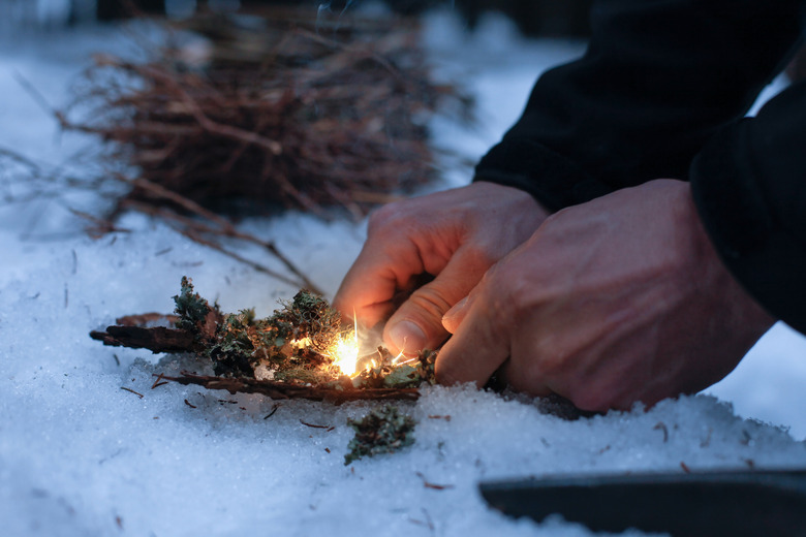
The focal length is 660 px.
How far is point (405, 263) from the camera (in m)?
0.349
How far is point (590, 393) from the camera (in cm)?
26.1
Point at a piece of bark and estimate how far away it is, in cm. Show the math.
Pixel: (295, 388)
Endpoints: (162, 376), (419, 397)
Size in pixels = √((419 - 162)² + (397 - 376)²) = 258 px
Actual size ≈ 10.4 cm
Distance = focal length × actual size / size in pixels = 660 × 10.4 / 258 = 26.6 cm
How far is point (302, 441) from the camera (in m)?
0.269
